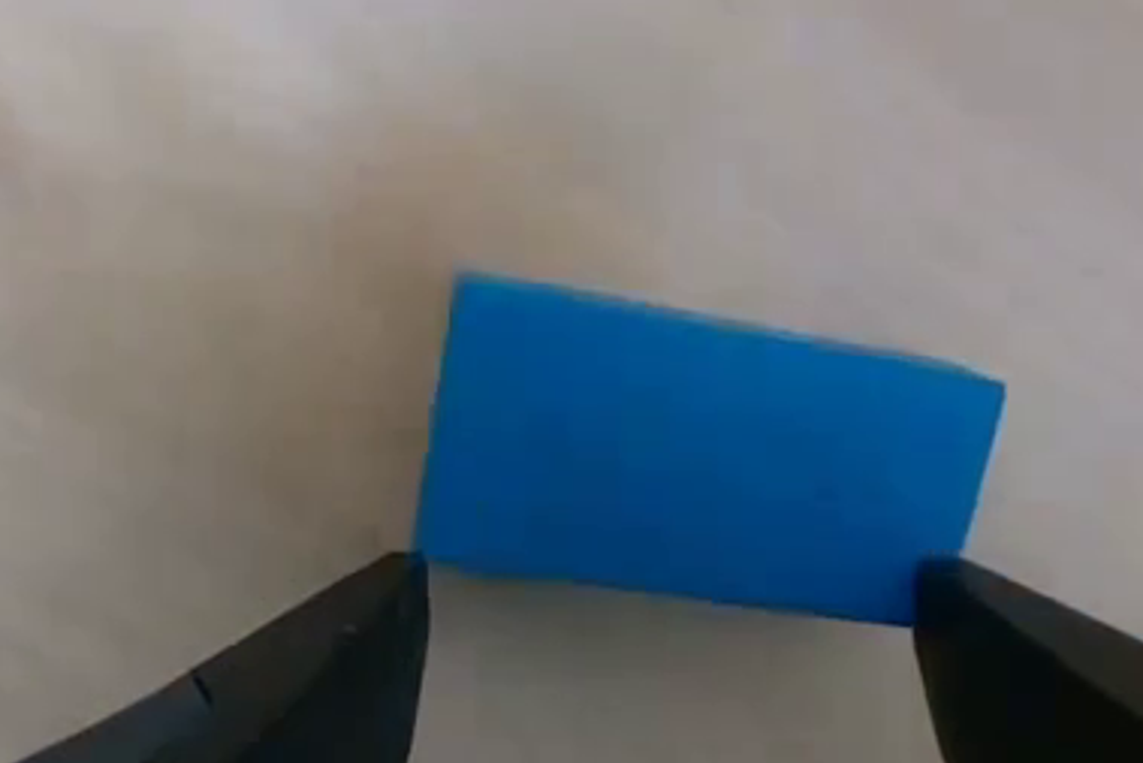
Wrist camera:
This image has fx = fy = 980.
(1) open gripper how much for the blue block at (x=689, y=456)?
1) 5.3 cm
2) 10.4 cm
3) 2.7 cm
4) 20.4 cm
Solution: 3
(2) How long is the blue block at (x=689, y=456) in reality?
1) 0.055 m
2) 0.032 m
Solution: 1
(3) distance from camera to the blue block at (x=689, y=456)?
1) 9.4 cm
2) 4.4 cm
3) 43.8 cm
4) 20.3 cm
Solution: 1
